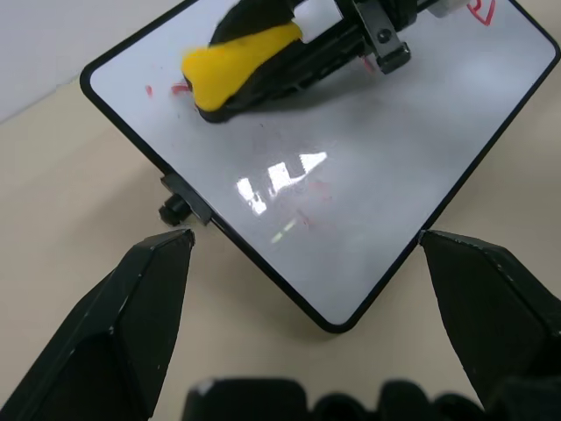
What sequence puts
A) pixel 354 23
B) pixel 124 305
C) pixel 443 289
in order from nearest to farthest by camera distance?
pixel 124 305 → pixel 443 289 → pixel 354 23

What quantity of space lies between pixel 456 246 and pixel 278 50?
0.129m

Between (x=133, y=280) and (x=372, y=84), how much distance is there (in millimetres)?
170

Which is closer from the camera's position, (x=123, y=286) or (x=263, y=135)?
(x=123, y=286)

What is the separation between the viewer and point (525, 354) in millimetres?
63

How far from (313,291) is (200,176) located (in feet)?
0.249

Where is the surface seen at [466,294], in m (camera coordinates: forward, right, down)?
(0.080, 0.044, 0.019)

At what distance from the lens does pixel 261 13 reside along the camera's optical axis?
16.4 cm

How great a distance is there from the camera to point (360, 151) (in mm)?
183

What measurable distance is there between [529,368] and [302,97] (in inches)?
6.14

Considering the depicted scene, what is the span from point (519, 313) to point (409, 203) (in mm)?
121

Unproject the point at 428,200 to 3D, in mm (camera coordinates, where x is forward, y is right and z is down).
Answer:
(182, 78, -6)

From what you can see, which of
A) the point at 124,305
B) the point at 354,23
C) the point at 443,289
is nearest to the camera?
the point at 124,305

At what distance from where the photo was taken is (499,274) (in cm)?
7.0

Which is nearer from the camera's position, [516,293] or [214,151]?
[516,293]

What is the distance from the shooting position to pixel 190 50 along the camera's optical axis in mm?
177

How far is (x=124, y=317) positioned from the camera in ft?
0.198

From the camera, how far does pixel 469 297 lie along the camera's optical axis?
3.12 inches

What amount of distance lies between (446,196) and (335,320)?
3.58 inches

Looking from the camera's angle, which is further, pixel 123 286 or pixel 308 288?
pixel 308 288

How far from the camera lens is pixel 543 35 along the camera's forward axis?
0.743ft

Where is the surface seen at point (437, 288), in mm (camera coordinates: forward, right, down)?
(95, 43, 21)

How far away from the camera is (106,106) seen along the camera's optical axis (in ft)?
0.529
